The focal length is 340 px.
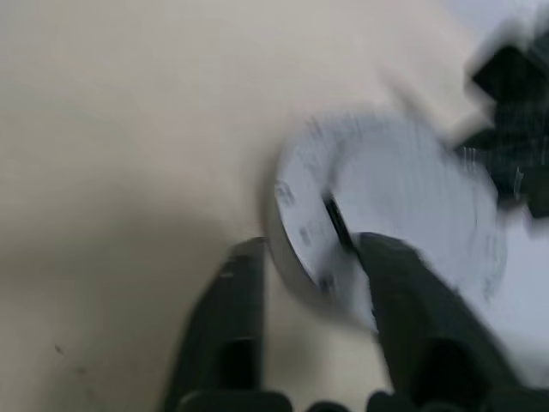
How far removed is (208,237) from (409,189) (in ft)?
0.257

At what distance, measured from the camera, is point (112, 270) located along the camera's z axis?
103mm

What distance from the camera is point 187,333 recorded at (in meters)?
0.075

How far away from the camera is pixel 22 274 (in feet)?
0.298

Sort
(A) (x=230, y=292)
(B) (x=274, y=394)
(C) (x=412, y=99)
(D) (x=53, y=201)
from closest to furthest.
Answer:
(B) (x=274, y=394) < (A) (x=230, y=292) < (D) (x=53, y=201) < (C) (x=412, y=99)

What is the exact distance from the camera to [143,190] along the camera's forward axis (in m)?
0.119

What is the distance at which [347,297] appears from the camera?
0.362ft

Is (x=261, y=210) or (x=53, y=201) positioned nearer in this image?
(x=53, y=201)

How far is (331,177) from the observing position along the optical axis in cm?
12.0

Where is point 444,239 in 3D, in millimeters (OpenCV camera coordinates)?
(63, 12, 126)

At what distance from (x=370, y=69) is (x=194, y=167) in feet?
0.585

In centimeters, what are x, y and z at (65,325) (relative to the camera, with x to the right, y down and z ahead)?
(-5.6, 3.1, 9.0)

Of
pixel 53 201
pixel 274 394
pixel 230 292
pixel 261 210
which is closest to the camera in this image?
pixel 274 394

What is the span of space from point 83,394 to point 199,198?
2.72 inches

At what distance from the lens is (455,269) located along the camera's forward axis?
123 millimetres

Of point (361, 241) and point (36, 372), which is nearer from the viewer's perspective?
point (36, 372)

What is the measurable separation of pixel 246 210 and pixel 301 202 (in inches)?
1.17

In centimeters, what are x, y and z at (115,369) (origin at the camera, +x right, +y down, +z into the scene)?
(-4.3, 4.4, 9.1)

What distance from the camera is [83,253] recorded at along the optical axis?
3.96 inches

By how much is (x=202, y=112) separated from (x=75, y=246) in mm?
78

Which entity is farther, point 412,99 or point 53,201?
point 412,99

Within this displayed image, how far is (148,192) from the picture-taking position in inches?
4.71

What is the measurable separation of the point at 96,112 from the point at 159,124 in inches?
0.89
